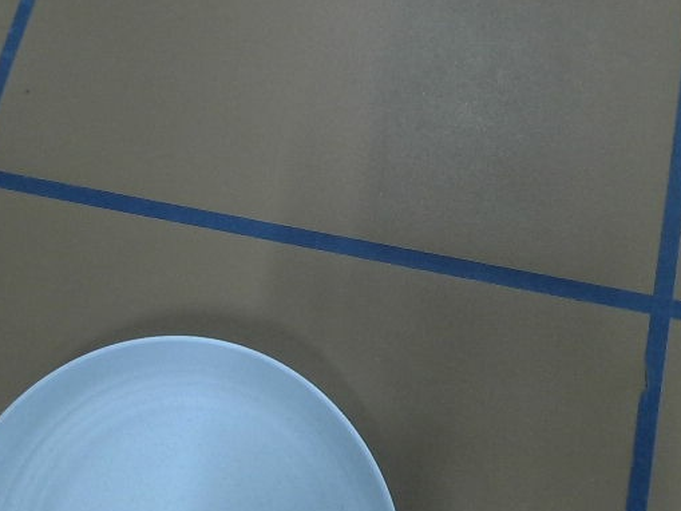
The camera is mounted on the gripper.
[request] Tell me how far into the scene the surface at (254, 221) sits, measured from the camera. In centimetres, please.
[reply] I'd estimate 35.1 cm.
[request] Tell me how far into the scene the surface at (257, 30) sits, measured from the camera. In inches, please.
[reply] Roughly 14.8 in from the viewpoint.
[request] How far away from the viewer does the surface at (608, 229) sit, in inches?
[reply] Depth: 13.1 in.
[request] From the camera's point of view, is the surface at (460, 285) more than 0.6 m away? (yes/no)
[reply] No.
